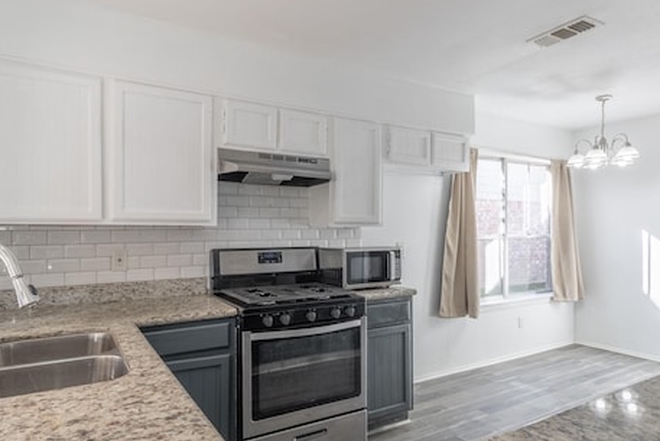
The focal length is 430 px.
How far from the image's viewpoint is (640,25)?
250 centimetres

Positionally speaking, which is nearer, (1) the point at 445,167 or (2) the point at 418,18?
(2) the point at 418,18

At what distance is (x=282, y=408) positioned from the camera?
2.35 m

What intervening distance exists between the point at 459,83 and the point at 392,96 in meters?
0.60

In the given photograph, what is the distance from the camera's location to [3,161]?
213cm

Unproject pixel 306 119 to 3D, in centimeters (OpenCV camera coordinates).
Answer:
(-15, -66, 290)

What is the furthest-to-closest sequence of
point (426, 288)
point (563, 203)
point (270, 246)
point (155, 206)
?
point (563, 203)
point (426, 288)
point (270, 246)
point (155, 206)

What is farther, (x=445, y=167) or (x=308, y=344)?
(x=445, y=167)

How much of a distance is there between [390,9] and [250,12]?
2.46 feet

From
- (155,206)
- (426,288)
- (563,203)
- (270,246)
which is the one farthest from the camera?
(563,203)

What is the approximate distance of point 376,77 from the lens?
3218 mm

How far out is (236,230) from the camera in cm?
298

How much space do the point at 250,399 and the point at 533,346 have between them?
3.65 metres

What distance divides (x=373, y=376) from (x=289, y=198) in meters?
1.38

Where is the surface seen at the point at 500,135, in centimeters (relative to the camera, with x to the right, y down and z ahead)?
(177, -87, 451)

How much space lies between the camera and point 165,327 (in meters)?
2.10

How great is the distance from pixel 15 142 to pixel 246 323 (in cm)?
142

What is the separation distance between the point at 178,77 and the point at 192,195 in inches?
26.8

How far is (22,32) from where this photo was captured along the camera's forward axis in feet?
7.23

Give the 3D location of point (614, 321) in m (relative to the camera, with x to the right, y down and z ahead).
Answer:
(3.17, 1.13, 4.69)

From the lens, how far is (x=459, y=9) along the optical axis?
7.69ft

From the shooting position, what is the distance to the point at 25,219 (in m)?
2.15

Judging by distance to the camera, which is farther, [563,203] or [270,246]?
[563,203]
